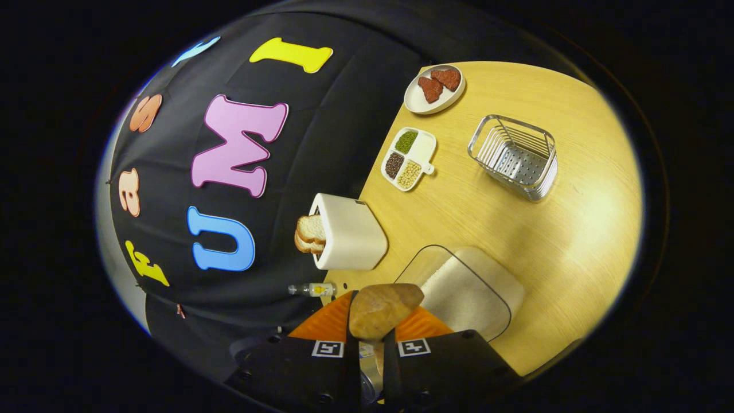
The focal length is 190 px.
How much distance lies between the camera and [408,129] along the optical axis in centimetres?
43.5

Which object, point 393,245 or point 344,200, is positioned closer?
point 393,245

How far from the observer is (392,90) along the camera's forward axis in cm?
58.5

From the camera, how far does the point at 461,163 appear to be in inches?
11.91

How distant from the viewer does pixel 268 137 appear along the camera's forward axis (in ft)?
1.616

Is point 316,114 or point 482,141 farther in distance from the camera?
point 316,114

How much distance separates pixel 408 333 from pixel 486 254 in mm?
231

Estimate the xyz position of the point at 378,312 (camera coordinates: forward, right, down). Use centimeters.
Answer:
(7.7, 0.5, 5.6)

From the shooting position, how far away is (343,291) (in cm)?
59.9

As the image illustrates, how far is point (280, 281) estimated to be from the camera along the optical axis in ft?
2.358

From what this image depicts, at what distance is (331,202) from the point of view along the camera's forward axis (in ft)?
1.530

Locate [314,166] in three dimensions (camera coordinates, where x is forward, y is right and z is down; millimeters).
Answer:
(601, -188, -177)

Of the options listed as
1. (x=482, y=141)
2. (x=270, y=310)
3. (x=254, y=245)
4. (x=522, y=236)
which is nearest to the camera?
(x=522, y=236)

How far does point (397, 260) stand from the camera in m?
0.408

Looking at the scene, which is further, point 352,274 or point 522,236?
point 352,274

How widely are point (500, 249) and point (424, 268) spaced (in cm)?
15.1

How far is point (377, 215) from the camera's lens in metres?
0.516

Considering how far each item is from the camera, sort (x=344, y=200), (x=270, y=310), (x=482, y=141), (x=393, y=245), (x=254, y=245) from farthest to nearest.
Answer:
(x=270, y=310) → (x=254, y=245) → (x=344, y=200) → (x=393, y=245) → (x=482, y=141)

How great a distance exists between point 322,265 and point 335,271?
32.3 centimetres

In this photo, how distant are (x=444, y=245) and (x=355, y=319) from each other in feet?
0.899

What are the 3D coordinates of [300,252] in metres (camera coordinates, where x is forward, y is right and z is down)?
(0.709, -0.285, 0.198)

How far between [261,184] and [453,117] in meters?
0.611

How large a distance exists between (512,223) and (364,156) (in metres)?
0.567
